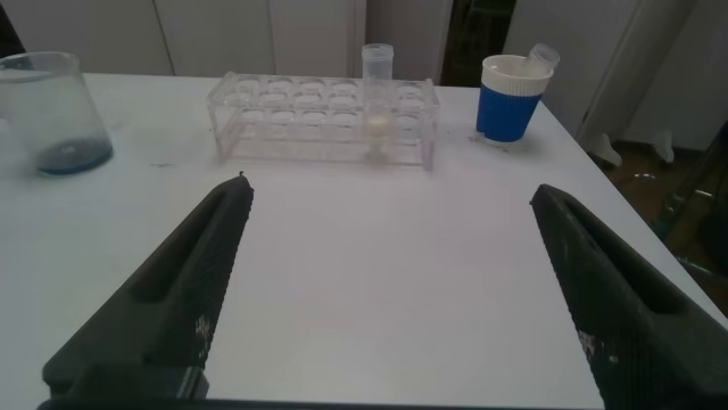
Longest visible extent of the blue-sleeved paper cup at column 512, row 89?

Roughly 10.4 centimetres at its longest.

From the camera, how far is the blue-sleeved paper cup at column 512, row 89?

Its depth is about 40.4 centimetres.

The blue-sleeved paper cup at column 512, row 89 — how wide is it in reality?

About 6.6 centimetres, judging by the image.

